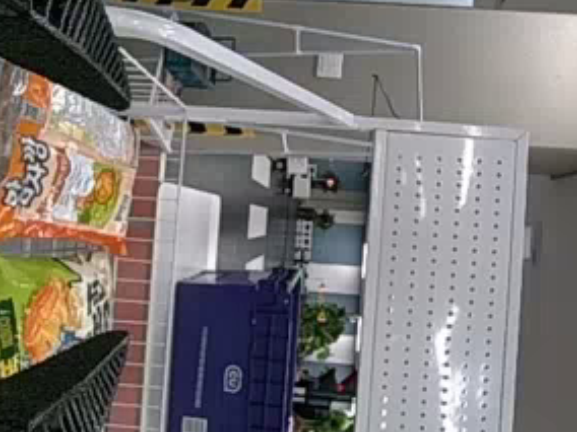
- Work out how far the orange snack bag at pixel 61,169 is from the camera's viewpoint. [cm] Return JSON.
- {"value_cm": 39.6}
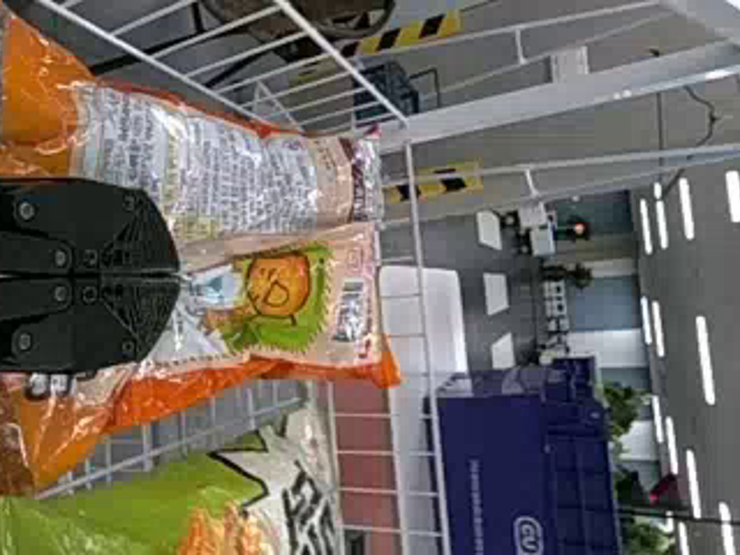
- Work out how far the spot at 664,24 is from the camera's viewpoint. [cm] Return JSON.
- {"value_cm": 170.5}
